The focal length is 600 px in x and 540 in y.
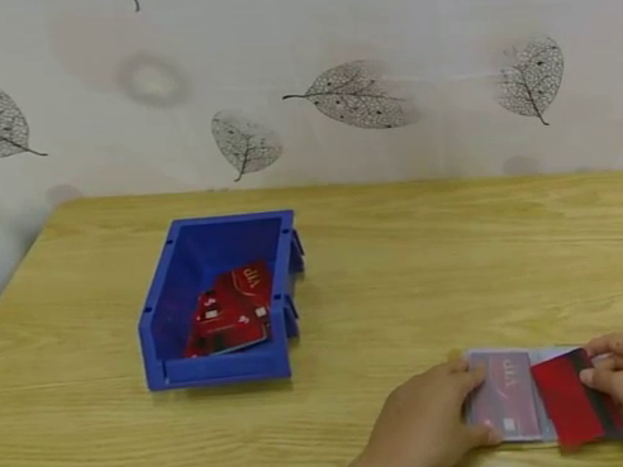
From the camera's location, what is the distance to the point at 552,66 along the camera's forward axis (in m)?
0.580

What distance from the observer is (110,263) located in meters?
0.744

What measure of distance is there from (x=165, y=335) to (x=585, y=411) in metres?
0.381

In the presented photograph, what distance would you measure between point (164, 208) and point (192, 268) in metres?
0.152

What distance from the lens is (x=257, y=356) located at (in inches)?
22.04

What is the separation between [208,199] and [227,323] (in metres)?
0.218

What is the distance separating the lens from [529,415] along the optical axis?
49.2 cm

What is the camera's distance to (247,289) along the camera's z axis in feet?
2.140

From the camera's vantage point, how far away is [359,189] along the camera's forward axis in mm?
738

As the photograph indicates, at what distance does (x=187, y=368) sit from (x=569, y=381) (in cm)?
33.4

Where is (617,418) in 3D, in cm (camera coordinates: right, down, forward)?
(24.9, 17.1, 46.0)

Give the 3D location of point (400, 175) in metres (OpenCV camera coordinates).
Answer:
(0.109, -0.080, 0.739)

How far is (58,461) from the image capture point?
1.876ft

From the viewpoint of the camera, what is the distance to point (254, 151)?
728mm

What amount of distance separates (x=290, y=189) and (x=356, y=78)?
7.73 inches

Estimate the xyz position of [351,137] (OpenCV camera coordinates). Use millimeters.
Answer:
(46, -124, 696)

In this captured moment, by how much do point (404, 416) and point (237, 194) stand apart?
1.381ft

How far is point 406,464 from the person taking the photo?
1.352ft
